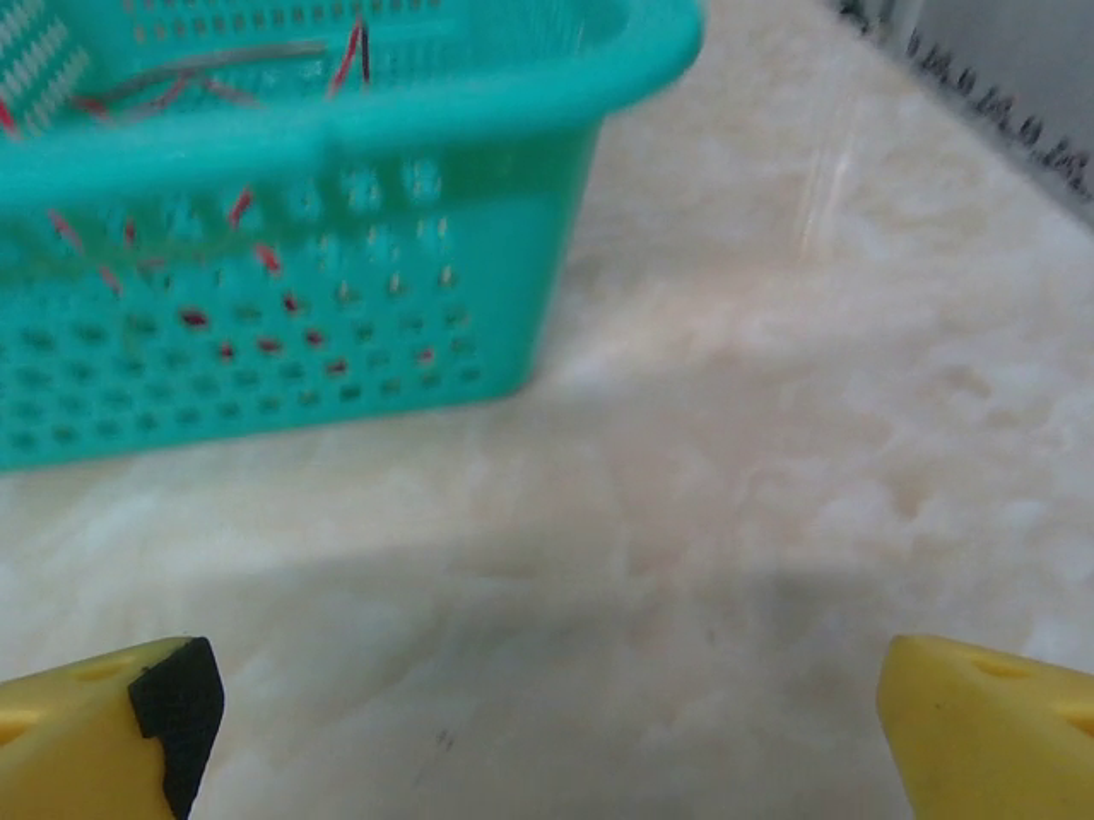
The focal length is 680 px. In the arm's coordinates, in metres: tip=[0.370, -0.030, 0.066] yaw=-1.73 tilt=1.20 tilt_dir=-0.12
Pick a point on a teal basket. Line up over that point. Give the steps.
Teal basket: at (416, 197)
Going straight down, the gripper lands at: (571, 778)
Gap right in the picture ≈ -0.021 m
Gap up in the picture ≈ 0.072 m
Picture right, in the arm's axes = (cos(yaw), sin(yaw)) = (cos(-1.73), sin(-1.73)) = (-0.159, -0.987)
Picture up, in the arm's axes = (-sin(yaw), cos(yaw)) = (0.987, -0.159)
Move = gap right * picture right + gap up * picture up = -0.021 * (-0.159, -0.987) + 0.072 * (0.987, -0.159) = (0.074, 0.009) m
Target = tip + move = (0.370, -0.030) + (0.074, 0.009) = (0.444, -0.021) m
Length of the move = sqrt(0.074^2 + 0.009^2) = 0.075 m
Lined up before the move (within 0.02 m)? 0.075 >= 0.02, so no
